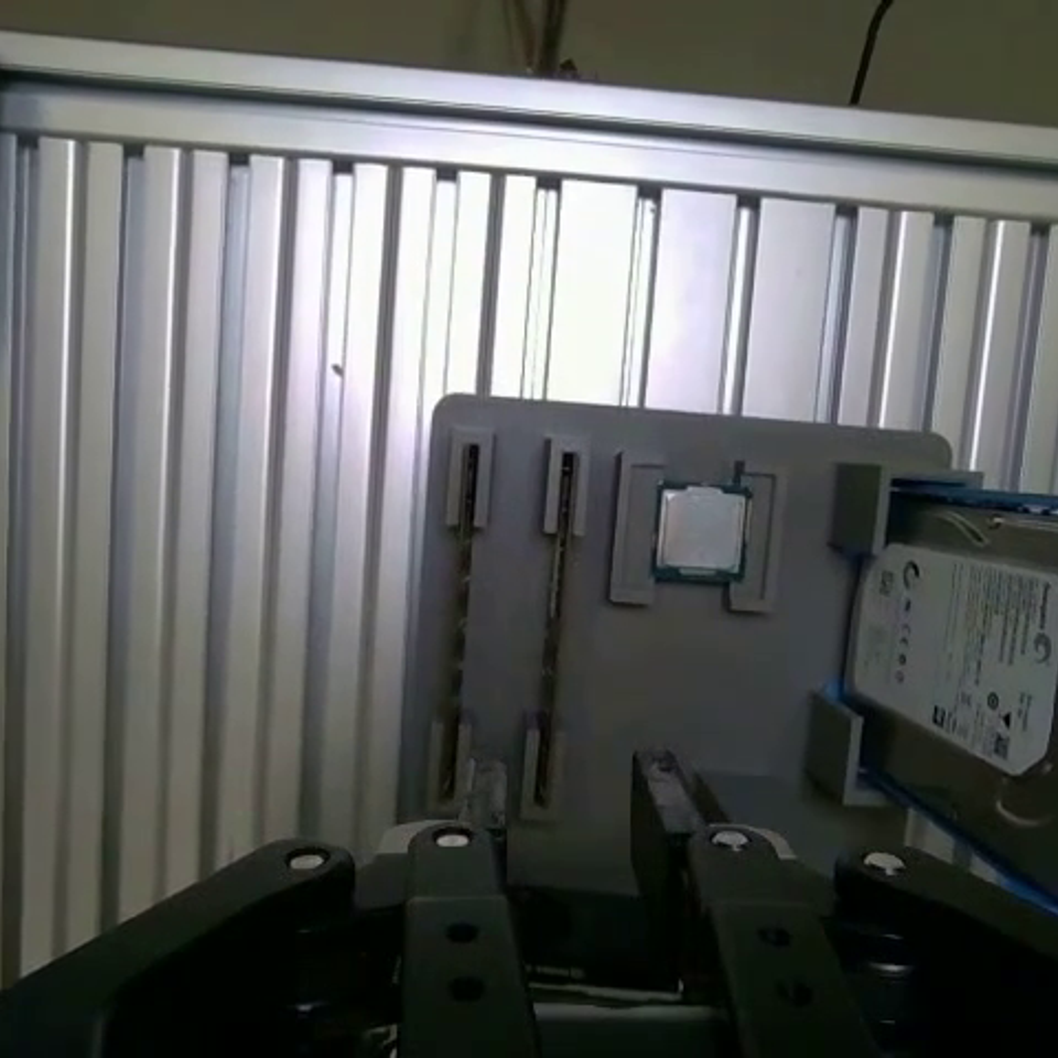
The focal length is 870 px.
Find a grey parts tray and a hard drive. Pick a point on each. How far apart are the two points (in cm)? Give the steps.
Grey parts tray: at (699, 662), depth ≈ 34.7 cm
Hard drive: at (1028, 717), depth ≈ 23.9 cm
Offset across the image ≈ 6.8 cm
Depth offset = 34.7 − 23.9 = 10.8 cm
Distance = √(offset across the image² + depth offset²) = √(6.8² + 10.8²) = 12.8 cm
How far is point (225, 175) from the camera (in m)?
0.332
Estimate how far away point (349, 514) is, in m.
0.345
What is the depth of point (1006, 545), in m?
0.253
